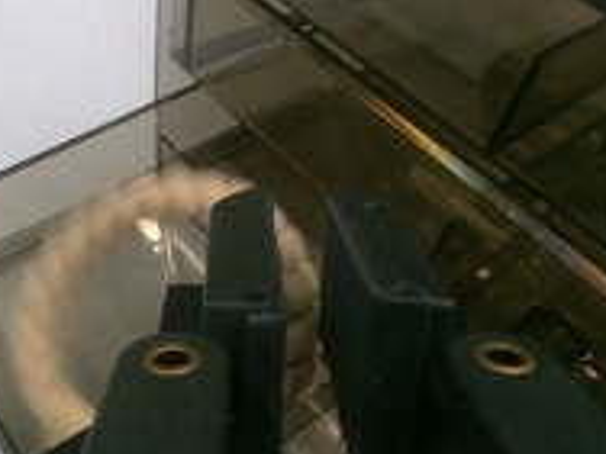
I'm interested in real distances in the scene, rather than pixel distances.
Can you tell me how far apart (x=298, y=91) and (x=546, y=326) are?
0.060 m

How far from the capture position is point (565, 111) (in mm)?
97

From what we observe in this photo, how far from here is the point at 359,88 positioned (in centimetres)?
12.2

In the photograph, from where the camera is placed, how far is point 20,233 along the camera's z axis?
15.8 centimetres

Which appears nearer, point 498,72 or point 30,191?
point 498,72

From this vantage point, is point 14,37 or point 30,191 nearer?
point 30,191

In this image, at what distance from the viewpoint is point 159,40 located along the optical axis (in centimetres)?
16.2

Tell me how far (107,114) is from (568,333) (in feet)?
0.474

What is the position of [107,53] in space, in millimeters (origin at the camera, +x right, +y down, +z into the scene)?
(-64, -57, 223)

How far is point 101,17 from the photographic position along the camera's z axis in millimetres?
236

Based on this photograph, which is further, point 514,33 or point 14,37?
point 14,37

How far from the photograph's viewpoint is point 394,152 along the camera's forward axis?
12.3 cm

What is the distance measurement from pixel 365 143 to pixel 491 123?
0.027 m

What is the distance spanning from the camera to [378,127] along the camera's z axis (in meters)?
0.124

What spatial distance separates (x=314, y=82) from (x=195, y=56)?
37mm

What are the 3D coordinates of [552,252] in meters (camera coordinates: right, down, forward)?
(0.036, 0.004, 0.108)

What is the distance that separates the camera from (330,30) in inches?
4.80
